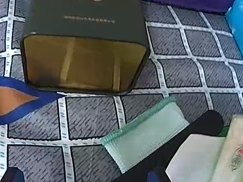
the pale green cloth @ 144,134 - width:
3 cm
closer to camera (the dark green tin @ 86,24 vs the pale green cloth @ 144,134):
the dark green tin
measured distance the dark green tin @ 86,24 to the pale green cloth @ 144,134:
9 cm
